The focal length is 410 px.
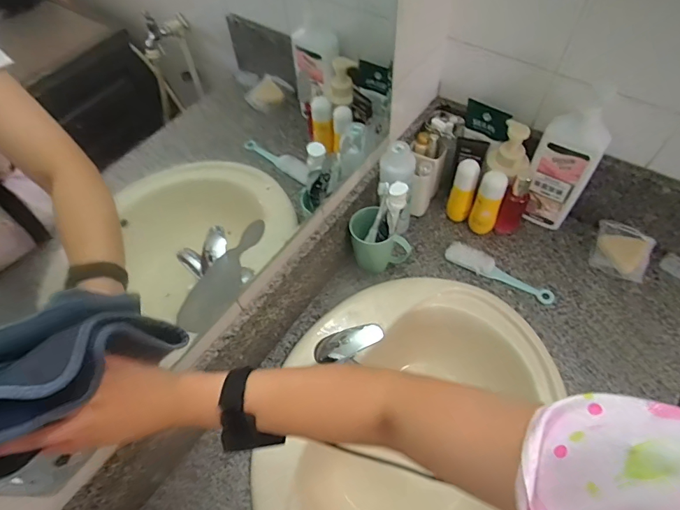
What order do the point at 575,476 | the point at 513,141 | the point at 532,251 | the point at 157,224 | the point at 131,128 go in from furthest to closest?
the point at 131,128, the point at 157,224, the point at 532,251, the point at 513,141, the point at 575,476

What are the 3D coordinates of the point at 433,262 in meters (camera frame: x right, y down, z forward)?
(0.184, 0.015, 0.794)

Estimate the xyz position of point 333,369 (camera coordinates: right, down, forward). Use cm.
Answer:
(-0.6, 10.9, 38.7)

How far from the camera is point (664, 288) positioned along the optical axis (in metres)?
0.726

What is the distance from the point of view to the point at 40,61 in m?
1.084

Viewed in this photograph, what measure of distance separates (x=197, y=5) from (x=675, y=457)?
128.8cm

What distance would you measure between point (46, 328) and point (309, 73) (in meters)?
0.718

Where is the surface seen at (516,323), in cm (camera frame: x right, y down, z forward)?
(30.6, 11.9, 70.0)

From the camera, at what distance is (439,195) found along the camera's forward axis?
85.9cm

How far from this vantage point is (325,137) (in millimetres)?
866

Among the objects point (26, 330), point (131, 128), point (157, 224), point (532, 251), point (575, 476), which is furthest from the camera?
point (131, 128)

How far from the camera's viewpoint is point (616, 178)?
2.270 ft

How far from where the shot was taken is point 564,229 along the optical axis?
79.8 cm

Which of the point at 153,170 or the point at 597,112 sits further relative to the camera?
the point at 153,170

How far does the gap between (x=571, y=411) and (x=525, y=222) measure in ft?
2.124

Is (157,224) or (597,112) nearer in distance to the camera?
(597,112)

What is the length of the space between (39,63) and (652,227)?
1.463 metres

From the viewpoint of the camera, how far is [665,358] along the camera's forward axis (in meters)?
0.660

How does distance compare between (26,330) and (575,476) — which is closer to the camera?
(575,476)

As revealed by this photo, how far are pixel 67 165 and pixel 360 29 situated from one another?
1.993 ft

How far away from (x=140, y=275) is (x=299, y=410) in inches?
25.61

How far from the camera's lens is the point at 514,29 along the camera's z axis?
0.659 m

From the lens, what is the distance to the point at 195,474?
61.5 cm
